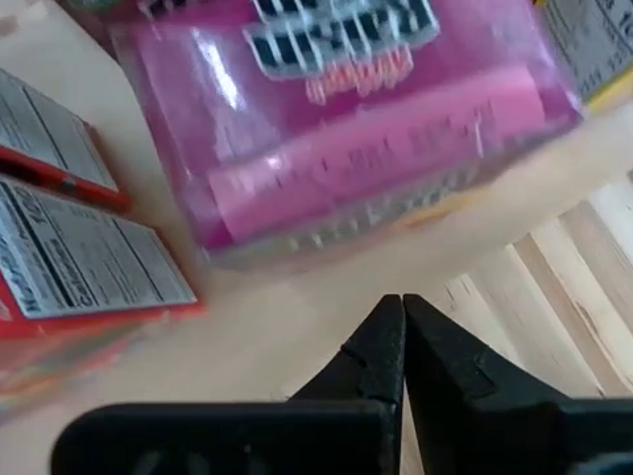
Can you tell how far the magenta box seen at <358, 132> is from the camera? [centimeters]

6.6 centimeters

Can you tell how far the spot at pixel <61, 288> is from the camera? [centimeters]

10.2 centimeters

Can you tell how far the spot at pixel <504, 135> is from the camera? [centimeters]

6.6 centimeters

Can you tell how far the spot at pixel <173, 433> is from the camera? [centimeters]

3.6 centimeters

